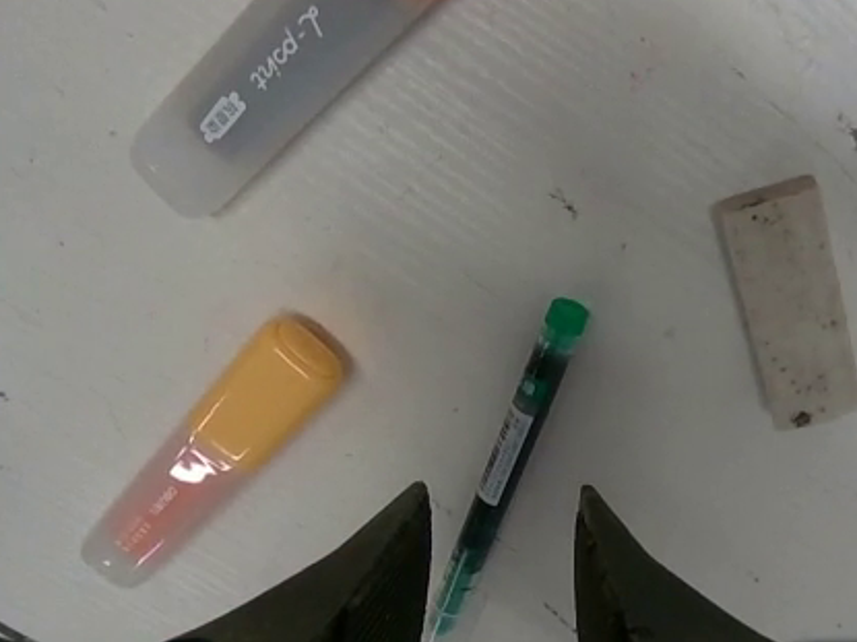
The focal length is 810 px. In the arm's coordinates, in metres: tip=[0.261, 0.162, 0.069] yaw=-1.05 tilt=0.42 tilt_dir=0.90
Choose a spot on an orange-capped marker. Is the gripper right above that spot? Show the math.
Orange-capped marker: at (319, 27)
Spot straight below the gripper: (547, 373)
Gap right in the image ≈ -0.046 m
Gap up in the image ≈ 0.076 m
Image right, in the arm's axes = (cos(yaw), sin(yaw)) = (cos(-1.05), sin(-1.05)) = (0.498, -0.867)
Image up, in the arm's axes = (-sin(yaw), cos(yaw)) = (0.867, 0.498)
Move = gap right * image right + gap up * image up = -0.046 * (0.498, -0.867) + 0.076 * (0.867, 0.498) = (0.043, 0.078) m
New position = tip + move = (0.261, 0.162) + (0.043, 0.078) = (0.304, 0.240) m
Length of the move = sqrt(0.043^2 + 0.078^2) = 0.089 m
Lined up (within 0.02 m)? 0.089 >= 0.02, so no
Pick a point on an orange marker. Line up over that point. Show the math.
Orange marker: at (215, 448)
Spot straight below the gripper: (547, 373)
Gap right in the image ≈ -0.087 m
Gap up in the image ≈ -0.025 m
Image right, in the arm's axes = (cos(yaw), sin(yaw)) = (cos(-1.05), sin(-1.05)) = (0.498, -0.867)
Image up, in the arm's axes = (-sin(yaw), cos(yaw)) = (0.867, 0.498)
Move = gap right * image right + gap up * image up = -0.087 * (0.498, -0.867) + (-0.025) * (0.867, 0.498) = (-0.065, 0.063) m
New position = tip + move = (0.261, 0.162) + (-0.065, 0.063) = (0.196, 0.225) m
Length of the move = sqrt((-0.065)^2 + 0.063^2) = 0.091 m
Already lined up (within 0.02 m)? 0.091 >= 0.02, so no
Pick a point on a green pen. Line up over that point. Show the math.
Green pen: at (506, 444)
Spot straight below the gripper: (547, 373)
Gap right in the image ≈ -0.010 m
Gap up in the image ≈ -0.022 m
Image right, in the arm's axes = (cos(yaw), sin(yaw)) = (cos(-1.05), sin(-1.05)) = (0.498, -0.867)
Image up, in the arm's axes = (-sin(yaw), cos(yaw)) = (0.867, 0.498)
Move = gap right * image right + gap up * image up = -0.010 * (0.498, -0.867) + (-0.022) * (0.867, 0.498) = (-0.024, -0.002) m
New position = tip + move = (0.261, 0.162) + (-0.024, -0.002) = (0.237, 0.160) m
Length of the move = sqrt((-0.024)^2 + (-0.002)^2) = 0.024 m
Already lined up (within 0.02 m)? 0.024 >= 0.02, so no
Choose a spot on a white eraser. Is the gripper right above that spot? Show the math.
White eraser: at (787, 302)
Spot straight below the gripper: (547, 373)
Gap right in the image ≈ 0.052 m
Gap up in the image ≈ 0.024 m
Image right, in the arm's axes = (cos(yaw), sin(yaw)) = (cos(-1.05), sin(-1.05)) = (0.498, -0.867)
Image up, in the arm's axes = (-sin(yaw), cos(yaw)) = (0.867, 0.498)
Move = gap right * image right + gap up * image up = 0.052 * (0.498, -0.867) + 0.024 * (0.867, 0.498) = (0.047, -0.033) m
New position = tip + move = (0.261, 0.162) + (0.047, -0.033) = (0.308, 0.129) m
Length of the move = sqrt(0.047^2 + (-0.033)^2) = 0.057 m
Lined up (within 0.02 m)? 0.057 >= 0.02, so no
